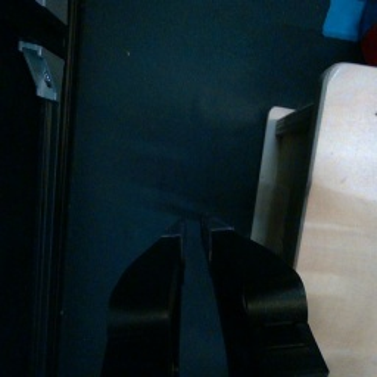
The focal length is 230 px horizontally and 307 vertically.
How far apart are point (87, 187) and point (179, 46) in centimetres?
16.2

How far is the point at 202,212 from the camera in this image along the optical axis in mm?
263

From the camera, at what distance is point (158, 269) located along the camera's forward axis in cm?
8.5

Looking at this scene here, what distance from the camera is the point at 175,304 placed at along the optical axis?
0.267 ft

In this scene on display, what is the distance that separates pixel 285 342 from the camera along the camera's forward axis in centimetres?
6.8

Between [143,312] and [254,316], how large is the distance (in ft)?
0.112

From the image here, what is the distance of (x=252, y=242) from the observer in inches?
3.98

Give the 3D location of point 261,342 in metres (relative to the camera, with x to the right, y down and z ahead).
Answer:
(0.022, 0.034, 0.068)

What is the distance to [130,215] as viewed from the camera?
0.273m

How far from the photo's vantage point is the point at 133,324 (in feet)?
0.228

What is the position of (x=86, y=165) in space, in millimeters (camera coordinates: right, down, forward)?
(-121, -21, 271)

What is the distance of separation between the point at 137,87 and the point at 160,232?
12.7 cm

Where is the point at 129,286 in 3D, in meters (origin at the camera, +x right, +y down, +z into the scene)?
(-0.020, 0.024, 0.077)

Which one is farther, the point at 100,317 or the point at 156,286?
the point at 100,317

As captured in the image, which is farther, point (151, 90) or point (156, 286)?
point (151, 90)

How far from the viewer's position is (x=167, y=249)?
101 millimetres

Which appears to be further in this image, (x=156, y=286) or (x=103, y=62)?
(x=103, y=62)

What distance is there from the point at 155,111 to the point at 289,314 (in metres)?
0.224

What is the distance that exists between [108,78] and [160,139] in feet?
0.258

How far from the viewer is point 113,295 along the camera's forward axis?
2.87 inches

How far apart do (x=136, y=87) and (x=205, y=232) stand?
0.183 m
